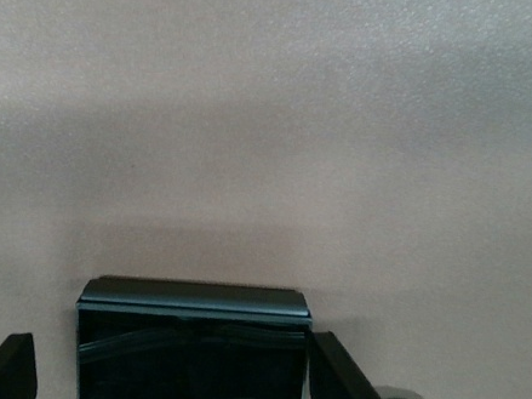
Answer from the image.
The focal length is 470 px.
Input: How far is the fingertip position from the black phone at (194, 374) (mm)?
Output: 24 mm
